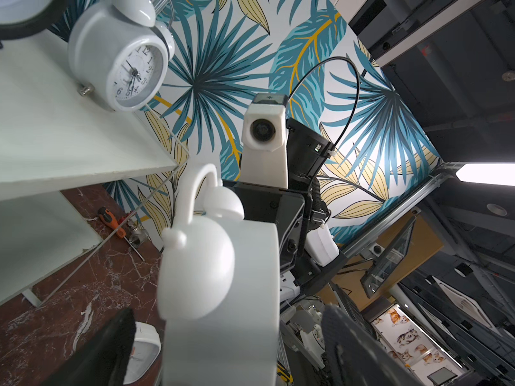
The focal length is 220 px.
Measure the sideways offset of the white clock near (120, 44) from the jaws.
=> left 0.092 meters
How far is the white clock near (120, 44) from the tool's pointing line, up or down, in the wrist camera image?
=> up 0.110 meters
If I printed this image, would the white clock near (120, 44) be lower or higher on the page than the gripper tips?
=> higher
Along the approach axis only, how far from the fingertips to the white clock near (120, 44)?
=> 0.155 meters
